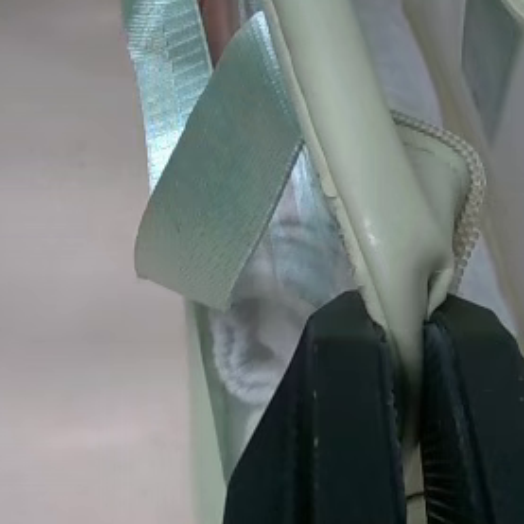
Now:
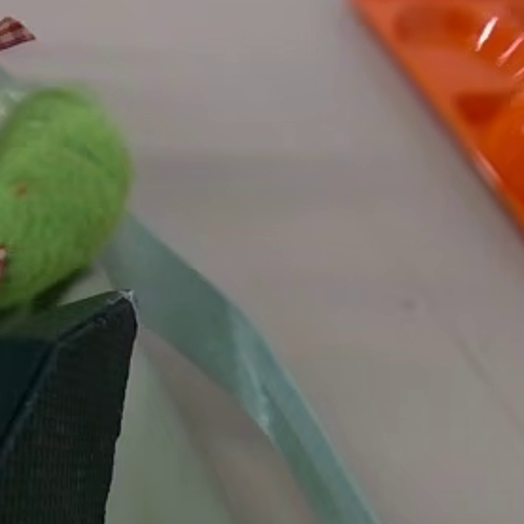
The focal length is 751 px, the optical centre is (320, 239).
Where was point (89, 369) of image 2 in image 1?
on the gripper
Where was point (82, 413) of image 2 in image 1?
on the gripper
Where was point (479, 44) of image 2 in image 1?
out of view
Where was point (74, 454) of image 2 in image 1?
on the gripper
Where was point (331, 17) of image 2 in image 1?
out of view
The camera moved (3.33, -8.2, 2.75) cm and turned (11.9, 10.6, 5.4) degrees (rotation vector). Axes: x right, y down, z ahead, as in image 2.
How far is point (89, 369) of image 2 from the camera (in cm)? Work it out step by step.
Match in image 1: it moves with the camera, so can't triangulate
Depth by eye ≈ 8.3 cm
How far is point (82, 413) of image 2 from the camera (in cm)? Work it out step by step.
Match in image 1: it moves with the camera, so can't triangulate
Depth by eye ≈ 8.0 cm
